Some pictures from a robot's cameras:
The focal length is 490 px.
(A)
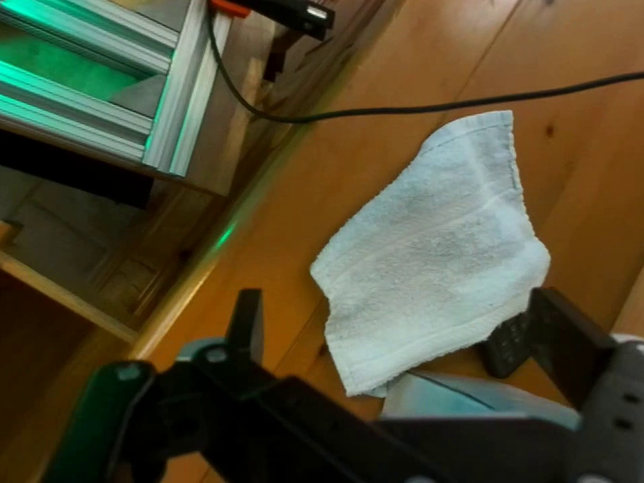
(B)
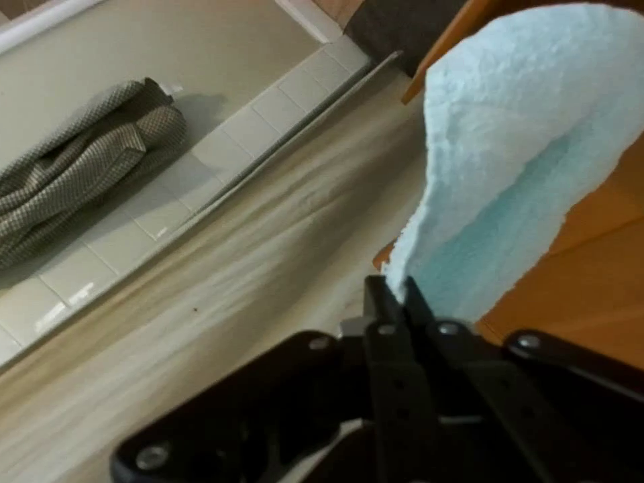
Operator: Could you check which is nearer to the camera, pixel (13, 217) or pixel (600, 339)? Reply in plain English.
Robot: Pixel (13, 217) and pixel (600, 339) differ in depth, and the closer of them is pixel (600, 339).
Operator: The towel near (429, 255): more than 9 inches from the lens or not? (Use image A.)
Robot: Yes
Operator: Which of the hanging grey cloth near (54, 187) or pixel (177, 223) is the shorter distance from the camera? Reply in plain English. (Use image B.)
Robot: Weighing the hanging grey cloth near (54, 187) against pixel (177, 223) for camera distance, the nearer is the hanging grey cloth near (54, 187).
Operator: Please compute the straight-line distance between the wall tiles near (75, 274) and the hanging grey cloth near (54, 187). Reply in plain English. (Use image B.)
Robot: The real-world distance between the wall tiles near (75, 274) and the hanging grey cloth near (54, 187) is approximately 7.7 inches.
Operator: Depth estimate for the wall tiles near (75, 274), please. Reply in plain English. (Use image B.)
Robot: The camera is separated from the wall tiles near (75, 274) by 42.0 inches.
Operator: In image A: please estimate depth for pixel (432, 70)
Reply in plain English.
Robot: The distance from the camera to pixel (432, 70) is 15.8 inches.
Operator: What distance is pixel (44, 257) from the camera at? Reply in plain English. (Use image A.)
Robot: Seen from the camera, pixel (44, 257) lies at a depth of 40.8 inches.
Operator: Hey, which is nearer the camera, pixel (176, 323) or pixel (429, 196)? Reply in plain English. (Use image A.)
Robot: Checking pixel (176, 323) against pixel (429, 196), the one with less depth is pixel (176, 323).
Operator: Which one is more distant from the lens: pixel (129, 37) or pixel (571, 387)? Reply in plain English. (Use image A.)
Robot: Depth comparison of pixel (129, 37) and pixel (571, 387): the farther is pixel (129, 37).
